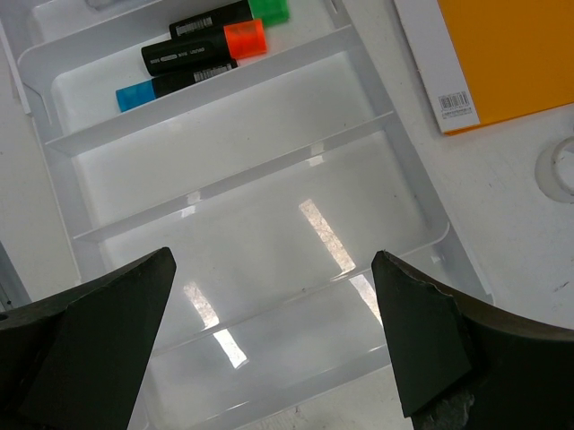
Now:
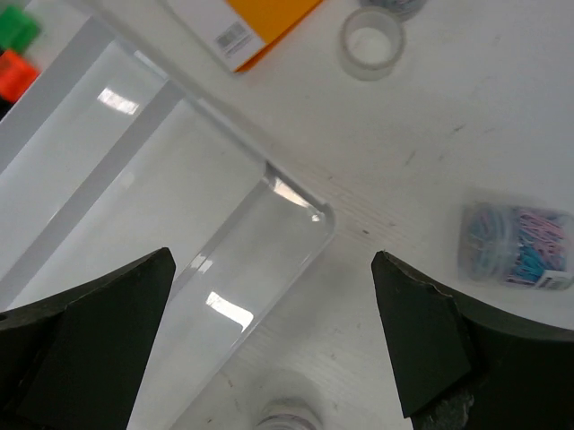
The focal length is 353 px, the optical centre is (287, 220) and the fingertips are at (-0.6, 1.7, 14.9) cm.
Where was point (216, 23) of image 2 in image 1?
[446, 84]
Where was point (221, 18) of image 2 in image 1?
[452, 82]
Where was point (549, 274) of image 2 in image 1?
out of view
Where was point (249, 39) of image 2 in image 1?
[468, 112]
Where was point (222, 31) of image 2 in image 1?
[448, 94]
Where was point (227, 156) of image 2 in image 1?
[398, 200]
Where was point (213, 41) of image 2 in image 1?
[436, 98]
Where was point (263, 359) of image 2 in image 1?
[343, 404]
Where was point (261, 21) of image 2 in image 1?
[484, 101]
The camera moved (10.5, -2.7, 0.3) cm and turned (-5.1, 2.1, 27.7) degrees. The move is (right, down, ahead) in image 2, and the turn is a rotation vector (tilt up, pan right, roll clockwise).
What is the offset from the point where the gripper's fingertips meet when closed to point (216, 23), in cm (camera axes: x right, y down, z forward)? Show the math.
Same point in image 1: (446, 84)
Lens distortion: small
Without the rotation = (446, 84) rotated by (5.1, -2.1, -27.7) degrees = (347, -9)
Shift in x = 347 - 216 = 131 px
Pixels from centre = 347 - 287 = 60 px
Depth = (focal length * move right - pixels from centre * move ahead) / shift = (353 * 10.5 - 60 * 0.3) / 131 = (3706.5 - 18) / 131 = 3688.5 / 131 = 28.2 cm
Right of the camera: about -5.7 cm
Down from the camera: about -15.9 cm
From the fingertips = (right, down, depth) - fingertips = (-5.7, -15.9, 28.2) - (-0.6, 1.7, 14.9) = (-5.1, -17.6, 13.3) cm
Between the fingers? no
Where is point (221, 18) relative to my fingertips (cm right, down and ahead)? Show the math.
Same point in image 1: (452, 82)
Lens distortion: small
Without the rotation = (452, 82) rotated by (5.1, -2.1, -27.7) degrees = (352, -14)
Shift in x = 352 - 221 = 131 px
Pixels from centre = 352 - 287 = 65 px
Depth = (focal length * move right - pixels from centre * move ahead) / shift = (353 * 10.5 - 65 * 0.3) / 131 = (3706.5 - 19.5) / 131 = 3687 / 131 = 28.1 cm
Right of the camera: about -5.4 cm
Down from the camera: about -16.3 cm
From the fingertips = (right, down, depth) - fingertips = (-5.4, -16.3, 28.1) - (-0.6, 1.7, 14.9) = (-4.8, -18.0, 13.2) cm
Between the fingers? no
